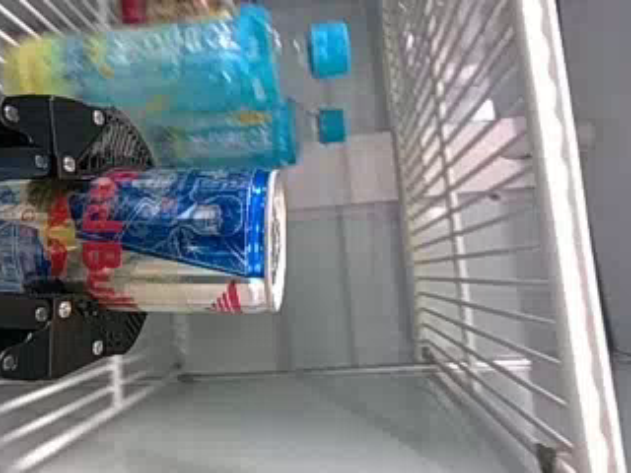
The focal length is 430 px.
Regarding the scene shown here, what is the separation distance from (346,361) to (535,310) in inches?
8.83

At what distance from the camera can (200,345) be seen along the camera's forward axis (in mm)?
514

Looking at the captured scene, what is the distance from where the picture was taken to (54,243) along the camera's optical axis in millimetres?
137

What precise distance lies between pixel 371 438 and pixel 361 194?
0.297 metres

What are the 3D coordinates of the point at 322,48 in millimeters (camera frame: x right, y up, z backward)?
(4, 110, -250)

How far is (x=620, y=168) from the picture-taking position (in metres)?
0.429

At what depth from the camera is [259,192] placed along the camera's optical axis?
0.147 meters

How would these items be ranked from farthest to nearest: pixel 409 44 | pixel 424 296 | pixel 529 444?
pixel 424 296, pixel 409 44, pixel 529 444

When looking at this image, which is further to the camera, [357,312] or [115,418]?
[357,312]

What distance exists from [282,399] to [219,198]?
0.291 metres

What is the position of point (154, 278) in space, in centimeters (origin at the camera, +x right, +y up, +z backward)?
(-5.3, -1.4, -13.7)

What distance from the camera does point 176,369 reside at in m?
0.479

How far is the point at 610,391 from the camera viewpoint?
16.3 centimetres

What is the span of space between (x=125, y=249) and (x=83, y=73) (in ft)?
0.520

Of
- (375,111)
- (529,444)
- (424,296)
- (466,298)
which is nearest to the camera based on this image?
(529,444)

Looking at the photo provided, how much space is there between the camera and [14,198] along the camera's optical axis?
14.1 centimetres

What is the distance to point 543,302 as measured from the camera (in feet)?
1.656

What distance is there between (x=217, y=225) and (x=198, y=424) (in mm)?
249

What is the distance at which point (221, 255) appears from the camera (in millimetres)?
138

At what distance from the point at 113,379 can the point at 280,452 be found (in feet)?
0.517

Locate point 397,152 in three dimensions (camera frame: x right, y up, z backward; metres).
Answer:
(0.095, 0.098, -0.509)

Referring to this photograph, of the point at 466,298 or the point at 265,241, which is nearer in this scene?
the point at 265,241
